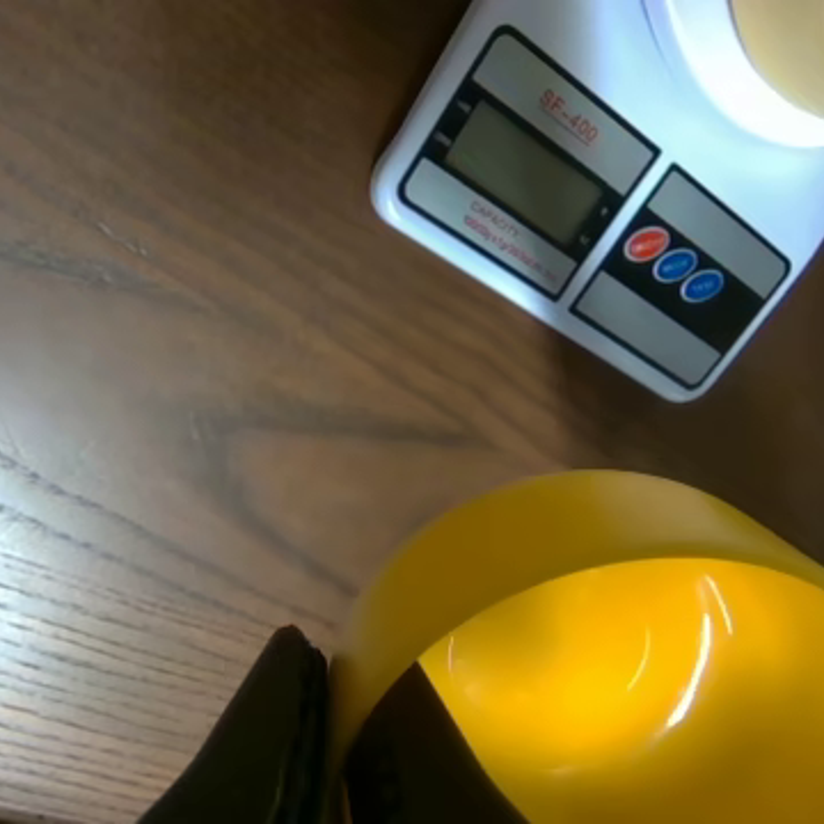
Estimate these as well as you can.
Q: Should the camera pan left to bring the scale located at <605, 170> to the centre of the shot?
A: No.
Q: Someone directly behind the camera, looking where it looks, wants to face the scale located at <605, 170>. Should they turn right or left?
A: Right.
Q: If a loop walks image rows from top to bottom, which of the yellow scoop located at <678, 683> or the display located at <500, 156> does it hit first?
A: The display.
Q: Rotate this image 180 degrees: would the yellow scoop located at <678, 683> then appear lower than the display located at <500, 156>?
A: No.
